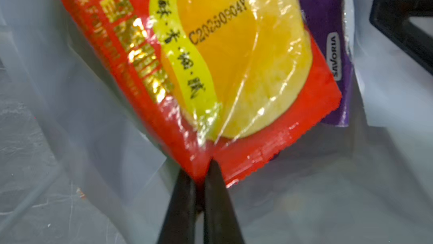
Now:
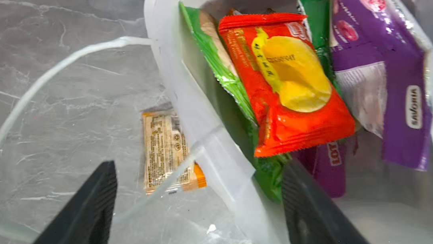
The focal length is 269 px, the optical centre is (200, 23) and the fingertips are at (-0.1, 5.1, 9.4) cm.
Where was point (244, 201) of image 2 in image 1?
[142, 204]
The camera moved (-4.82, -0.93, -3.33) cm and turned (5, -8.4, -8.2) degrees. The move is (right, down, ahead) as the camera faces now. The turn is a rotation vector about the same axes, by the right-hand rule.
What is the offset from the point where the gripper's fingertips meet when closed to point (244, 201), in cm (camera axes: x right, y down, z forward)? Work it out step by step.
Match in image 1: (142, 204)
Lens distortion: small
Corrected for the turn = (142, 204) rotated by (-5, 8.4, 8.2) degrees = (152, 226)
Shift in x = 152 − 244 = -92 px
Pixels from centre = 152 − 200 = -48 px
Depth = (focal length × move right − pixels from centre × move ahead) / shift = (269 × (-4.82) − (-48) × (-3.33)) / (-92) = (-1296.58 − 159.84) / (-92) = -1456.42 / (-92) = 15.8 cm
Right of the camera ≈ 2.6 cm
Down from the camera ≈ 9.8 cm
From the fingertips = (right, down, depth) − fingertips = (2.6, 9.8, 15.8) − (-0.1, 5.1, 9.4) = (2.7, 4.7, 6.4) cm
If I closed now, would that point be between the fingertips? no
